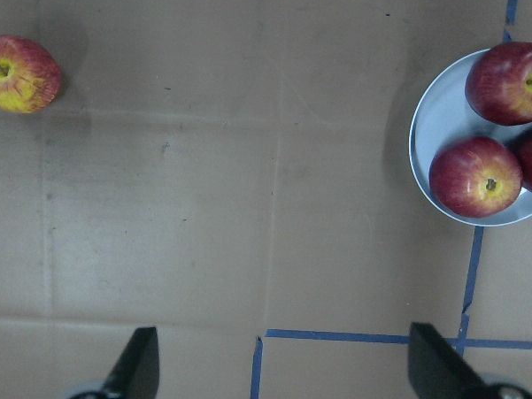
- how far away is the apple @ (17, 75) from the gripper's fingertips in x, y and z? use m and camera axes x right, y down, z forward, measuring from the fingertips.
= (-0.222, -0.157, 0.204)
